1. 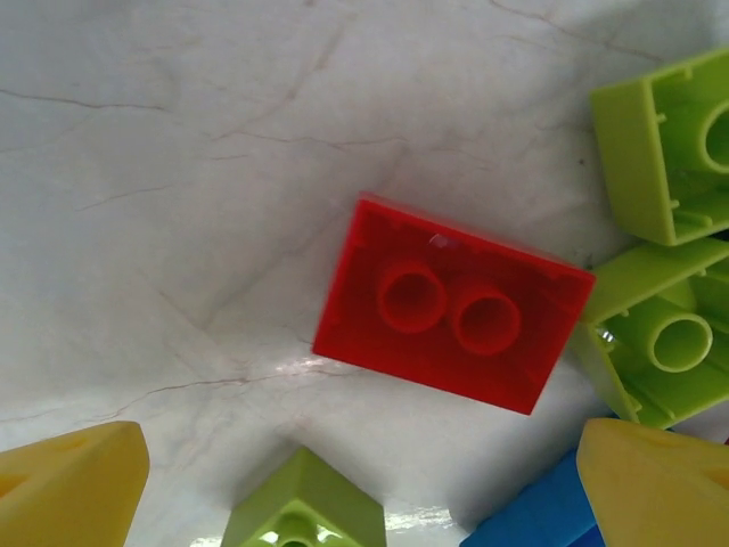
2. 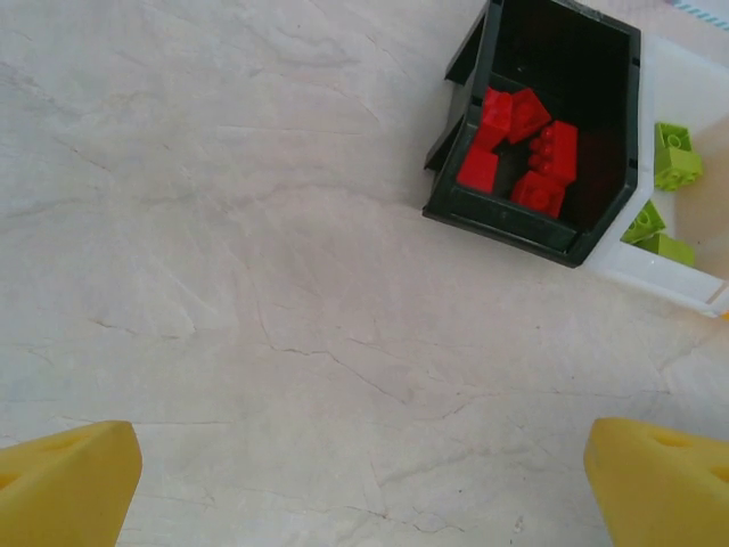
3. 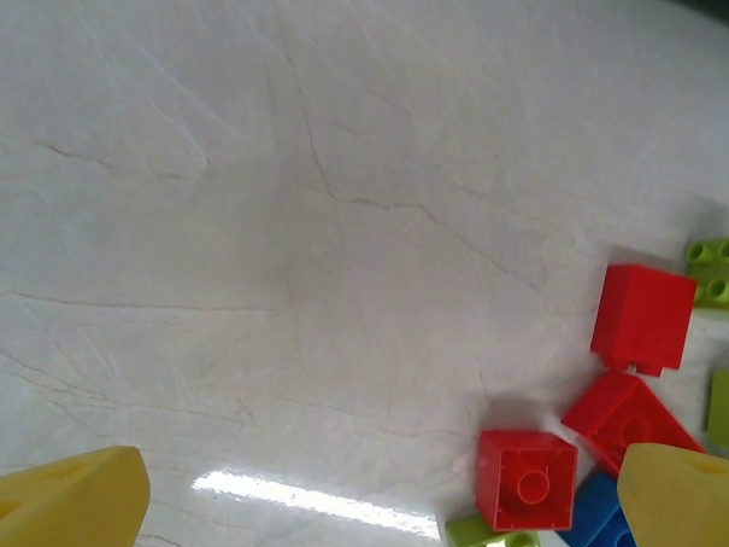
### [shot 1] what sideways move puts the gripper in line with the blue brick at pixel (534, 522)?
It comes to 4.4 centimeters to the right.

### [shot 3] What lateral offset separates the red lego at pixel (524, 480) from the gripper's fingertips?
5.5 centimeters to the right or so.

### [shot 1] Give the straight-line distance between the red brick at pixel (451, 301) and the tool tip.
The red brick at pixel (451, 301) is 3.5 centimeters away.

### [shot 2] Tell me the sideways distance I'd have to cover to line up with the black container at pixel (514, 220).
10.5 centimeters to the right, more or less.

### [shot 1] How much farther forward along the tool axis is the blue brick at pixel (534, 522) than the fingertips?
0.6 centimeters more.

